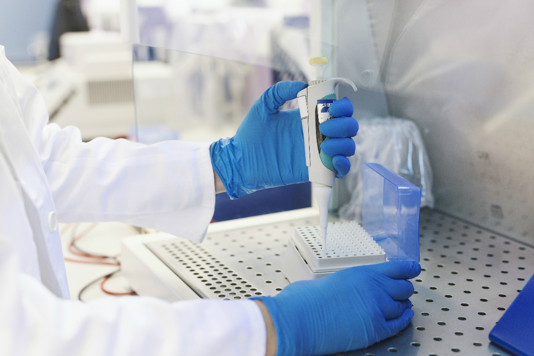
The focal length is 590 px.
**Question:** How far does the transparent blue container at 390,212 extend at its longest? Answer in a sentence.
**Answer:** A ruler laid along the transparent blue container at 390,212 would read about 12.4 cm.

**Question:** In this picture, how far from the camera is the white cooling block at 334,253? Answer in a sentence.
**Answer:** The white cooling block at 334,253 sits 71.1 cm from the camera.

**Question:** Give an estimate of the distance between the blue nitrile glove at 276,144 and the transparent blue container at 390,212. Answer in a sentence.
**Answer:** A straight line from the blue nitrile glove at 276,144 to the transparent blue container at 390,212 would be 20.7 cm long.

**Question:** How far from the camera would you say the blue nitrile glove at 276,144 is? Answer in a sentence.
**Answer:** The camera is separated from the blue nitrile glove at 276,144 by 85.4 cm.

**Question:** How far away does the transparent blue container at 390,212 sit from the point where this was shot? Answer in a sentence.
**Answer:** Measured from the camera, the transparent blue container at 390,212 is 73.0 cm away.

